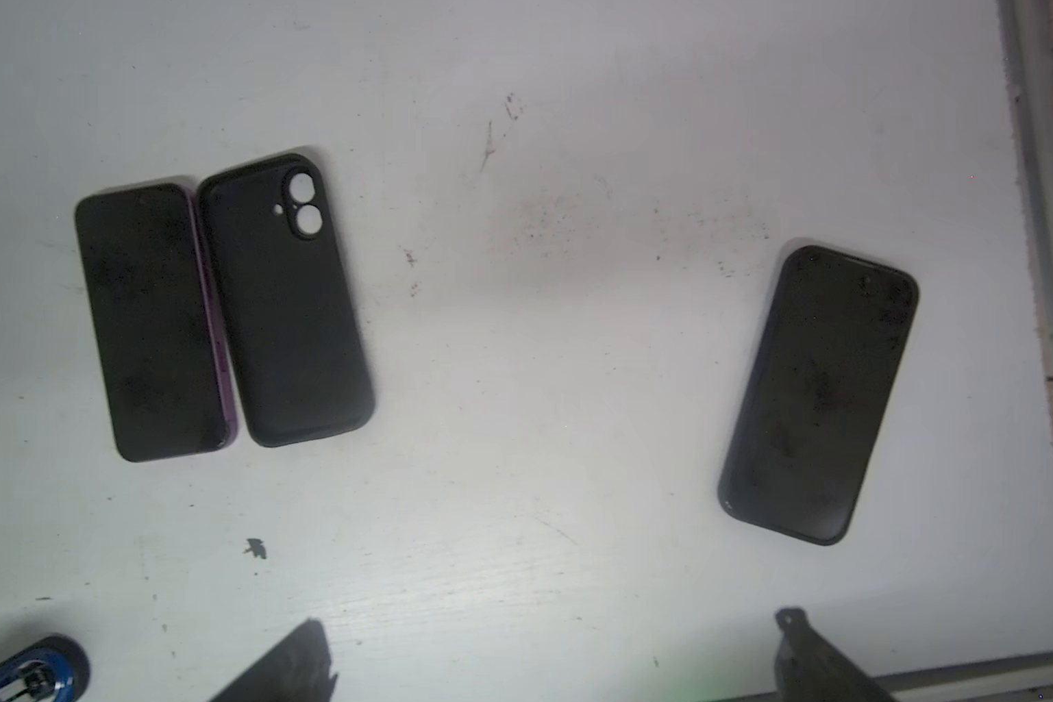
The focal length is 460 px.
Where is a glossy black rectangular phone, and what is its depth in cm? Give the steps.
Pixel: (149, 282)
Edge pixels: (95, 333), (212, 312)
Span in pixels = sqrt((212 - 95)**2 + (333 - 312)**2) = 119 px
True span ~ 7.1 cm
Depth = focal length * true span / span in pixels = 460 * 7.1 / 119 = 27.4 cm
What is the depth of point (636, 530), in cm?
27.4
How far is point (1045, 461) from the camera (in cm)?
26.6
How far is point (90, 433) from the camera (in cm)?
28.1
